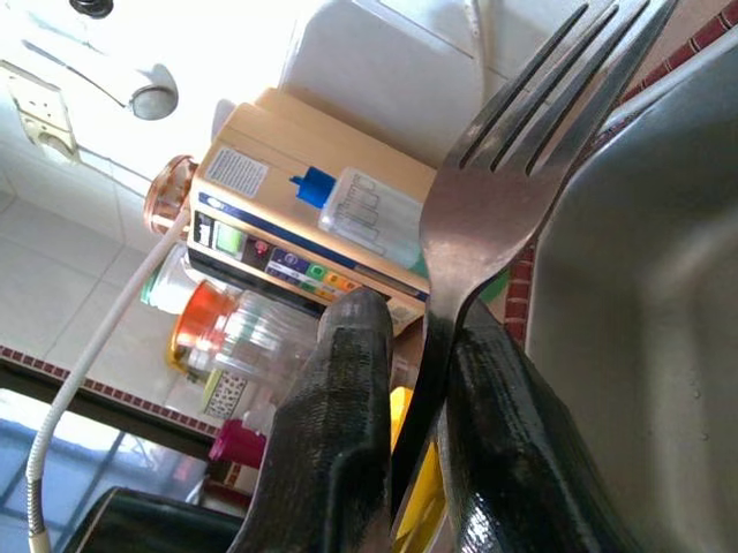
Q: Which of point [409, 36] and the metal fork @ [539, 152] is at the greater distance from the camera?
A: Point [409, 36]
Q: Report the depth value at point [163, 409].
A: 907 millimeters
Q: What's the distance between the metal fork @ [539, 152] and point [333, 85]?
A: 447 millimeters
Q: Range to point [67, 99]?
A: 649 millimeters
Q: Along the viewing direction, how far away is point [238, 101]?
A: 561 millimeters
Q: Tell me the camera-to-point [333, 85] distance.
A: 495 millimeters
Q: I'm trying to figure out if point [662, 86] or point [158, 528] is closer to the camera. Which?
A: Point [662, 86]
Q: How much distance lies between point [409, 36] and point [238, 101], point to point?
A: 239 millimeters
